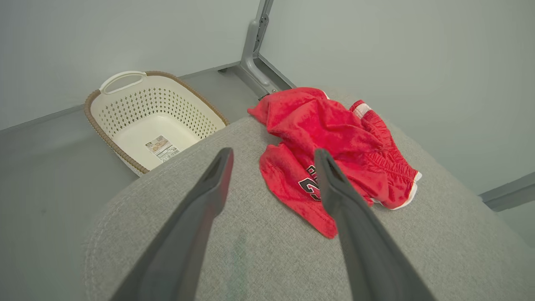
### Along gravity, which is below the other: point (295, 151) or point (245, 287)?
point (245, 287)

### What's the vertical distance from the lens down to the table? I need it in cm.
20.4

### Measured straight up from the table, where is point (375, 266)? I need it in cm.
15.1

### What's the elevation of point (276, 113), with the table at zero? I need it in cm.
2.8

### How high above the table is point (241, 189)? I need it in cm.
0.0

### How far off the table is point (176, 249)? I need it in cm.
13.3

